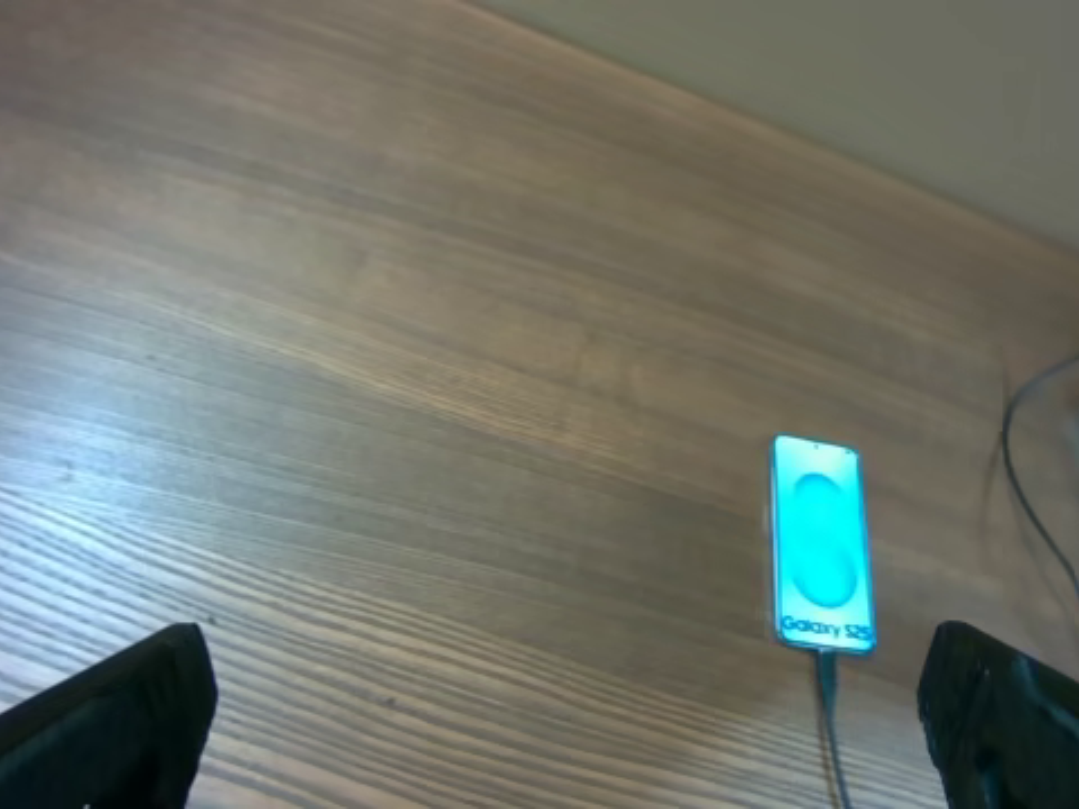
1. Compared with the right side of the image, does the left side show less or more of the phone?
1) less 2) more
1
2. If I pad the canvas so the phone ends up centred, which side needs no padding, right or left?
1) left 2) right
1
